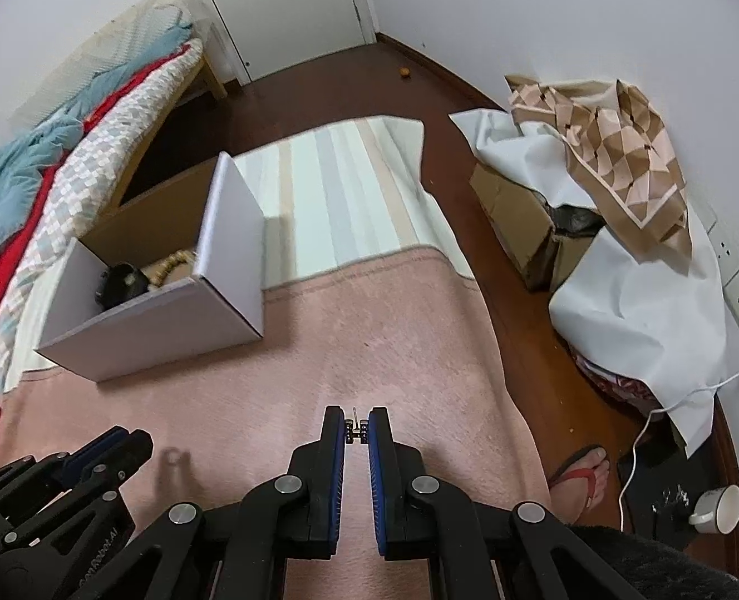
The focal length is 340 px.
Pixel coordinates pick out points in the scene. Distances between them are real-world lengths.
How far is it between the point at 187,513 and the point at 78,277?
0.942 ft

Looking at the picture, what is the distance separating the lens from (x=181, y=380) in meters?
0.207

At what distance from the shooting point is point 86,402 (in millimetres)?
215

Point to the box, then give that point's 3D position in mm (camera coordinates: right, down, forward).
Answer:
(163, 319), at (-119, 9, 173)

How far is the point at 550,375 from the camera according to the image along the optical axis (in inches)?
22.59

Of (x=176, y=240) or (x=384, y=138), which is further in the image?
(x=384, y=138)

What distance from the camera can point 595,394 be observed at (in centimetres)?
53.1

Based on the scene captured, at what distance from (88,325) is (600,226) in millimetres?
685

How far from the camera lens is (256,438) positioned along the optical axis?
0.578ft

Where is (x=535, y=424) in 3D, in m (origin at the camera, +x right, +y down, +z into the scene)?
(0.300, 0.216, 0.533)

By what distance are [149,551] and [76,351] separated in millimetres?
215

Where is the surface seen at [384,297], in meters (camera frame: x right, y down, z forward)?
(0.009, -0.002, 0.210)

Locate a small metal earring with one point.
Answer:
(356, 431)

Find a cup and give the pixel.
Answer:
(720,508)

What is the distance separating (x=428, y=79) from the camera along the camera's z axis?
4.357 feet

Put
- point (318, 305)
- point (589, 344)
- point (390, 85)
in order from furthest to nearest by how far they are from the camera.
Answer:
1. point (390, 85)
2. point (589, 344)
3. point (318, 305)

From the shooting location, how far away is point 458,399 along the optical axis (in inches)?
6.62

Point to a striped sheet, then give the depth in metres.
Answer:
(347, 191), 0.272 metres

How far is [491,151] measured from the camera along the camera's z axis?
0.617 m

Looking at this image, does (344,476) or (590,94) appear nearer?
(344,476)

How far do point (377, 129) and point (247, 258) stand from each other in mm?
210
